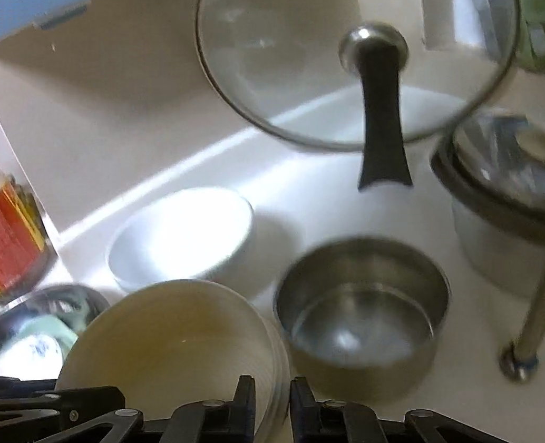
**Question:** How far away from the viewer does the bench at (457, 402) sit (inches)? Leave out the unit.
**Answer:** 8.0

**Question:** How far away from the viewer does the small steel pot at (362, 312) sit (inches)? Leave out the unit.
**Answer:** 10.9

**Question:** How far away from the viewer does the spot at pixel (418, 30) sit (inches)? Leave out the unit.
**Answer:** 17.5

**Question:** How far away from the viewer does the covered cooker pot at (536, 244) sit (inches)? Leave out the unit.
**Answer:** 7.6

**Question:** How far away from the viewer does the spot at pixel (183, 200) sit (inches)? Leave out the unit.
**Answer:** 13.5

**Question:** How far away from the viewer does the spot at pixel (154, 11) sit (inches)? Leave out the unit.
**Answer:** 13.1

